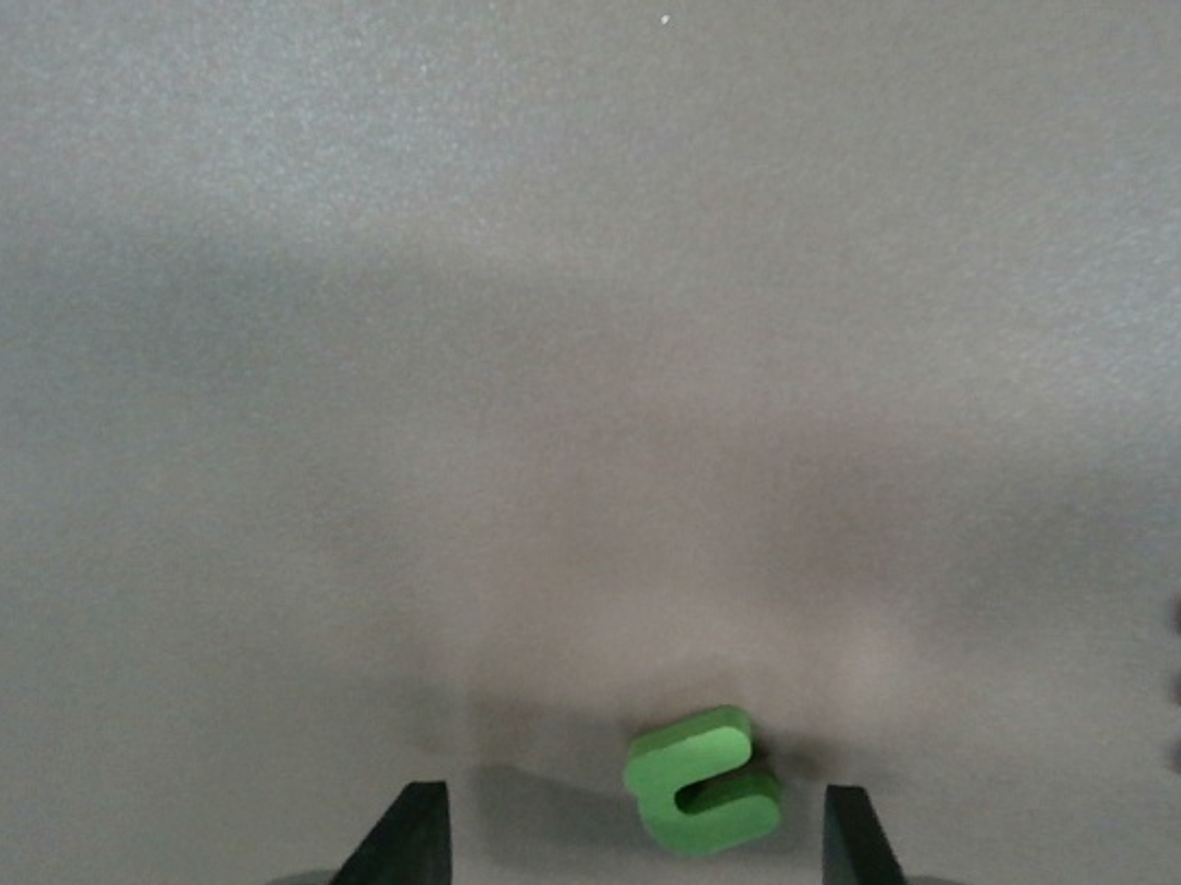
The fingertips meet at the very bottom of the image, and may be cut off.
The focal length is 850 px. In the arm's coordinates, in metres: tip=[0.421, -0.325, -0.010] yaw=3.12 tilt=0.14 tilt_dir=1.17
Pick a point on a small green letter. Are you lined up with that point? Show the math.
Small green letter: pixel (703, 779)
Spot straight below the gripper: (634, 849)
Error right in the picture ≈ 0.015 m
Error up in the picture ≈ 0.016 m
Picture right, in the arm's axes = (cos(yaw), sin(yaw)) = (cos(3.12), sin(3.12)) = (-1.000, 0.022)
Picture up, in the arm's axes = (-sin(yaw), cos(yaw)) = (-0.022, -1.000)
Move = error right · picture right + error up · picture up = 0.015 · (-1.000, 0.022) + 0.016 · (-0.022, -1.000) = (-0.015, -0.016) m
Goal = tip + move = (0.421, -0.325) + (-0.015, -0.016) = (0.406, -0.341) m
Distance to move = √((-0.015)² + (-0.016)²) = 0.022 m
Lined up (within 0.02 m)? 0.022 ≥ 0.02, so no
